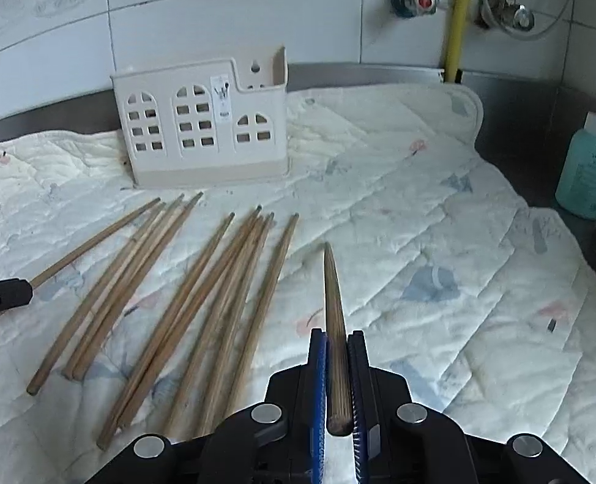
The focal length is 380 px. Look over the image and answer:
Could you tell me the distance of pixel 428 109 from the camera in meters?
0.449

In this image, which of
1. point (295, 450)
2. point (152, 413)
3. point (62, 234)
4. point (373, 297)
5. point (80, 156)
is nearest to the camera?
point (295, 450)

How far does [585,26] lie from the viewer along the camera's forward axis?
1.169 ft

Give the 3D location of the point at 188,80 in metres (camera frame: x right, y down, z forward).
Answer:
(-0.114, -0.164, 0.349)

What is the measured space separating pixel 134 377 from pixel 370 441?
0.186 metres

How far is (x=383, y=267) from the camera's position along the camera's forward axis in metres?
0.290

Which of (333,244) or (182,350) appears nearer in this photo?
(182,350)

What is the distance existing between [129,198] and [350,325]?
0.304 metres

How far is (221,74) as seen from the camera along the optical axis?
13.67 inches

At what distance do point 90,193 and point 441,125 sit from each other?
46.8 cm

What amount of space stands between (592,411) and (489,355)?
8.2 cm

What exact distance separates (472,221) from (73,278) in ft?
1.229

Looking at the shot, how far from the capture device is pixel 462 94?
43.5cm

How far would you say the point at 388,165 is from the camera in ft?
1.446

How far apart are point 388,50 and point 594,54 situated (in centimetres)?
30.6

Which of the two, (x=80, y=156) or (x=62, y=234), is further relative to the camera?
(x=80, y=156)

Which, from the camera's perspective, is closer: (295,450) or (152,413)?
(295,450)

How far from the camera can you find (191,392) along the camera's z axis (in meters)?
0.206

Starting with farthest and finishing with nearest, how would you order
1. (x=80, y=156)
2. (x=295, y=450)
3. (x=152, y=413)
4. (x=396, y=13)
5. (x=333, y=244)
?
(x=80, y=156) → (x=396, y=13) → (x=333, y=244) → (x=152, y=413) → (x=295, y=450)

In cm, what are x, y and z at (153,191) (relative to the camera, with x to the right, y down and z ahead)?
(-17.0, -5.9, 41.7)

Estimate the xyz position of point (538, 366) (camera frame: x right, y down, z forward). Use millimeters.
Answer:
(153, 81, 197)

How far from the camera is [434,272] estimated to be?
27.9 cm

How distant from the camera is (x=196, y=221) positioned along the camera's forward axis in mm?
359
